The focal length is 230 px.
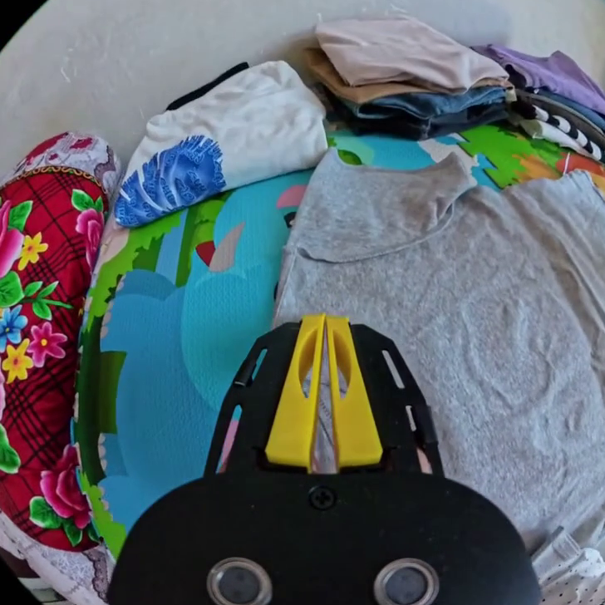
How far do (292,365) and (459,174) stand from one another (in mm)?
300

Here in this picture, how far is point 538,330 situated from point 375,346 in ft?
0.713

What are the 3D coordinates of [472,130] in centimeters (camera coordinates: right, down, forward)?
(32.2, -35.0, 30.9)

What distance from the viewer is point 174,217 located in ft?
1.234

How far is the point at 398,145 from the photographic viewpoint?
0.323 m

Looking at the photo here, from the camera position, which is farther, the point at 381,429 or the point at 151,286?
the point at 151,286

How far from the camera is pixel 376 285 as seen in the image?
228 mm

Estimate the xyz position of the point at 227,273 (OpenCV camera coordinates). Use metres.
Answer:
(-0.095, -0.036, 0.289)

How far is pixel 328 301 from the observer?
234 millimetres

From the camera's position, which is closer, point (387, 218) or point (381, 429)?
point (381, 429)

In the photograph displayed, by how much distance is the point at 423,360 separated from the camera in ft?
0.614

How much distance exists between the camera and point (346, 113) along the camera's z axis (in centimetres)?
33.8

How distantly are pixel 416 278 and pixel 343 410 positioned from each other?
0.624 feet

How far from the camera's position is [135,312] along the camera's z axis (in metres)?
0.305

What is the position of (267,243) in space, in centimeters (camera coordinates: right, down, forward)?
(-4.6, -7.4, 29.3)

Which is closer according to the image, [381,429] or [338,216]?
[381,429]

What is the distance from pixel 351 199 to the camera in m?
0.278

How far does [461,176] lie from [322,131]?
0.666 ft

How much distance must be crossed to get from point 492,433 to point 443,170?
308 millimetres

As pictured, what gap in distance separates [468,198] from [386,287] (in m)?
0.173

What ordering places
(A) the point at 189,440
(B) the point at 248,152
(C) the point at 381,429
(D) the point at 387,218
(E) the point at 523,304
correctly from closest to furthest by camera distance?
(C) the point at 381,429
(E) the point at 523,304
(A) the point at 189,440
(D) the point at 387,218
(B) the point at 248,152

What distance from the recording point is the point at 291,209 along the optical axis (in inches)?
12.11

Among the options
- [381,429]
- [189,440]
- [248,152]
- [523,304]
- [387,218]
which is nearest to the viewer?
[381,429]
